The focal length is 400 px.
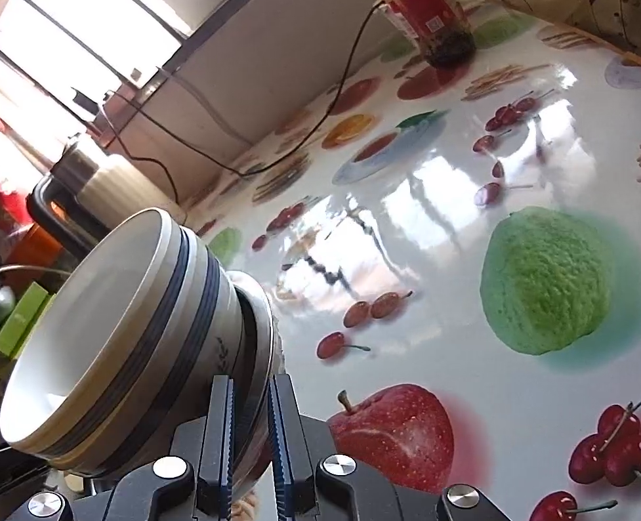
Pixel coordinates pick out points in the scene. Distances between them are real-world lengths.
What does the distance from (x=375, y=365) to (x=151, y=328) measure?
141mm

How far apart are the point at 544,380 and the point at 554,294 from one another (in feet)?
0.142

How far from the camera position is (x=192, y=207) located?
702mm

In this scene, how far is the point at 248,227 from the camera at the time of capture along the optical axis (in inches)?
18.11

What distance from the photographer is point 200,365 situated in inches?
4.52

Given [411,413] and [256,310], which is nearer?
[256,310]

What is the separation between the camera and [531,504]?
0.379 feet

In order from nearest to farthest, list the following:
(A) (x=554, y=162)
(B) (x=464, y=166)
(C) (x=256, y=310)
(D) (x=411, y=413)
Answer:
(C) (x=256, y=310) < (D) (x=411, y=413) < (A) (x=554, y=162) < (B) (x=464, y=166)

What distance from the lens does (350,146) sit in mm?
427

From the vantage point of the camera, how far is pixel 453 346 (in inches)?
7.48

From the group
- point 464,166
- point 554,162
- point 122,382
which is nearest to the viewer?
point 122,382

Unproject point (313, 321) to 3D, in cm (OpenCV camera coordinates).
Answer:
(-0.4, 4.1, 27.5)

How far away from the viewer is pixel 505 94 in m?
0.295

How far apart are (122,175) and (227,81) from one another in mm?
250

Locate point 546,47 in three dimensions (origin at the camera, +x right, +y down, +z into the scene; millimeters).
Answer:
(218, -193, 292)

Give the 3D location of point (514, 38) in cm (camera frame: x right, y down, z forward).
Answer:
(21.5, -23.0, 34.3)

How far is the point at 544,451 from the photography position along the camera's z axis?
0.415 feet

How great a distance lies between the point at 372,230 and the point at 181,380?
0.213m

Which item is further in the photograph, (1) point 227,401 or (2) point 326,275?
(2) point 326,275

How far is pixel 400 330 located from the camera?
0.722 feet

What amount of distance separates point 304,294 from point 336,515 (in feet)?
0.779

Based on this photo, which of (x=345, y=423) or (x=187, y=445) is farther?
(x=345, y=423)

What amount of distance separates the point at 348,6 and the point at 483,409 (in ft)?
1.989
